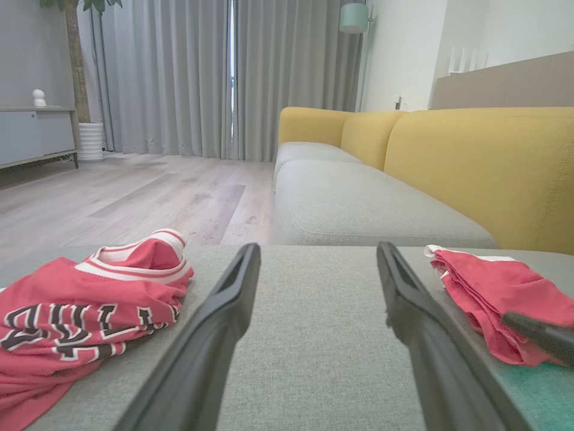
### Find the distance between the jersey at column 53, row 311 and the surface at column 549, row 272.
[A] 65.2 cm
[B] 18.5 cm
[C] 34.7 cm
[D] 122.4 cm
[A] 65.2 cm

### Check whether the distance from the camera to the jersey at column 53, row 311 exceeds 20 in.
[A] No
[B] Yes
[A] No

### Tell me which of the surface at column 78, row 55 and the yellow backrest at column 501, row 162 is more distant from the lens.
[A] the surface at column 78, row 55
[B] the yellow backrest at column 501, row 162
[A] the surface at column 78, row 55

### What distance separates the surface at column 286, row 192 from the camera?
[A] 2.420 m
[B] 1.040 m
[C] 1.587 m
[B] 1.040 m

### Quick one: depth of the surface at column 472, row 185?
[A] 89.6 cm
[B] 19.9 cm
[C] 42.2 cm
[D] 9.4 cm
[A] 89.6 cm

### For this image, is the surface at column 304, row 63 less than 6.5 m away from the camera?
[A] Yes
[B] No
[A] Yes

